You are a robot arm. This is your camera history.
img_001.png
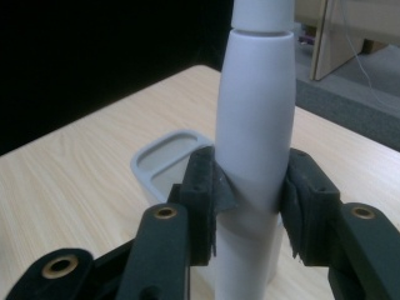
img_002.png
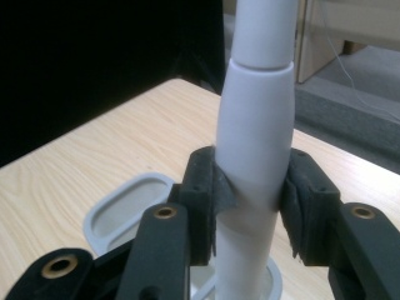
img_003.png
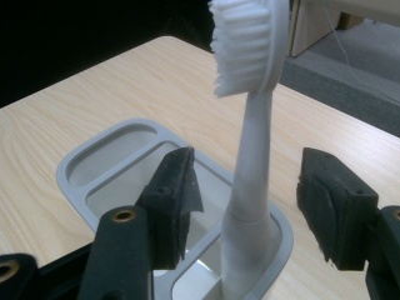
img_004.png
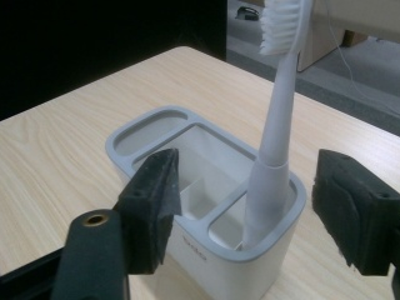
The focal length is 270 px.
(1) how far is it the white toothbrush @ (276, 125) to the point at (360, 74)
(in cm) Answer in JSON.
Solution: {"answer_cm": 197.8}
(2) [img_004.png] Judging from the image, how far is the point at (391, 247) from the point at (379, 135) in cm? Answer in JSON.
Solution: {"answer_cm": 35.3}
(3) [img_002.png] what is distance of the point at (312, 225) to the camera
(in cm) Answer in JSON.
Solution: {"answer_cm": 7.3}
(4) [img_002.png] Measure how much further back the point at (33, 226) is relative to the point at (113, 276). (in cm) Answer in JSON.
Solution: {"answer_cm": 29.0}
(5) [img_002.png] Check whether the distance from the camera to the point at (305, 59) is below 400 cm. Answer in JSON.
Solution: {"answer": true}
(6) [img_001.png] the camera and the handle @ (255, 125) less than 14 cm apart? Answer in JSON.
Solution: {"answer": true}
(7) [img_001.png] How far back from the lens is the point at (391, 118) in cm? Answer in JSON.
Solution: {"answer_cm": 143.5}
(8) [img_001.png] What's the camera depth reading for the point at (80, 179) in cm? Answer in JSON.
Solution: {"answer_cm": 41.6}
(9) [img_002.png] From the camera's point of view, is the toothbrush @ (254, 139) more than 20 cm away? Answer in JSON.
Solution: {"answer": false}
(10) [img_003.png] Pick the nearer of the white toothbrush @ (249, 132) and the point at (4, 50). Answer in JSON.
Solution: {"answer": "white toothbrush @ (249, 132)"}
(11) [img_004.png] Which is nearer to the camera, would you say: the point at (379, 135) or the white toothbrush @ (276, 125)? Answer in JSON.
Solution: {"answer": "white toothbrush @ (276, 125)"}
